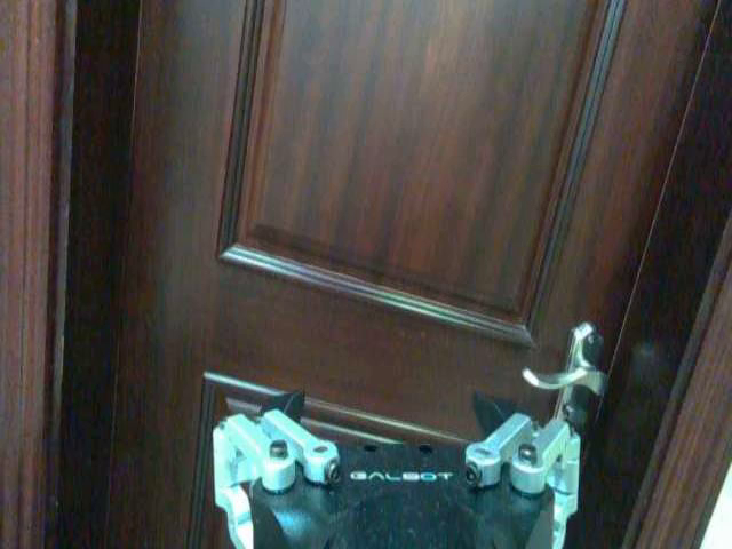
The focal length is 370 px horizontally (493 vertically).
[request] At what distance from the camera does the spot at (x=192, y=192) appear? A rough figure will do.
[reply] Approx. 20 in
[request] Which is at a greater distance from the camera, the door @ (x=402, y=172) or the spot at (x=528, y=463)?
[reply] The door @ (x=402, y=172)
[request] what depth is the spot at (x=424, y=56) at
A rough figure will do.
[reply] Approx. 20 in
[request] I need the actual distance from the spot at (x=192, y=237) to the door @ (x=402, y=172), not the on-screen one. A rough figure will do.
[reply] Approx. 12 in
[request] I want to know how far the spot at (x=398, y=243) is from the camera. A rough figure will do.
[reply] Approx. 21 in
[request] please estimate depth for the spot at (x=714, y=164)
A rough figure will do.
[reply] Approx. 18 in
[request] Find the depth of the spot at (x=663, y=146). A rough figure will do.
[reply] Approx. 20 in
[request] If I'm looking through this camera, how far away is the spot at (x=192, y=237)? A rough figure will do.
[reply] Approx. 20 in
